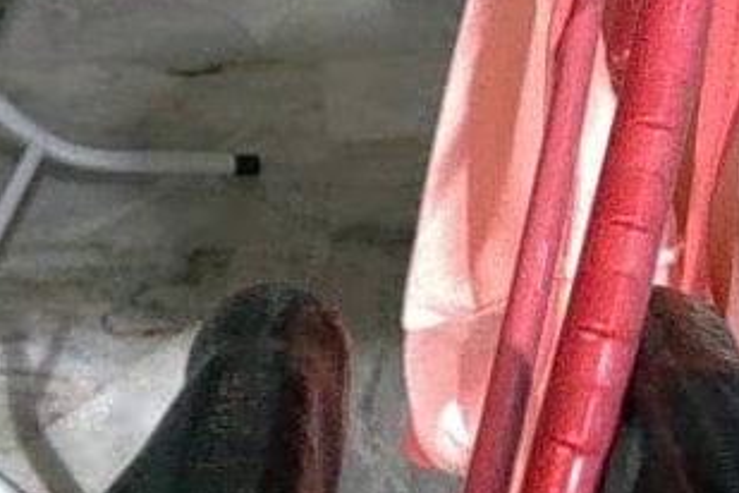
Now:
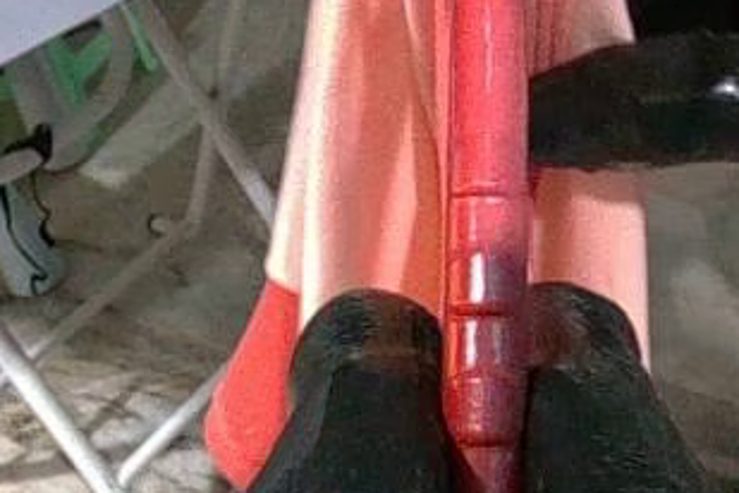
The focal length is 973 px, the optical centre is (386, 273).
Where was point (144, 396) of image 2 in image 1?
out of view
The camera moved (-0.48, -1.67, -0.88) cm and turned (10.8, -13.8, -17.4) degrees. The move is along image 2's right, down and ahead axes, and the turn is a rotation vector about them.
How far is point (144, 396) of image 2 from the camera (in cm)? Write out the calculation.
Match in image 1: out of view, so can't triangulate
Depth by eye ≈ 119.2 cm
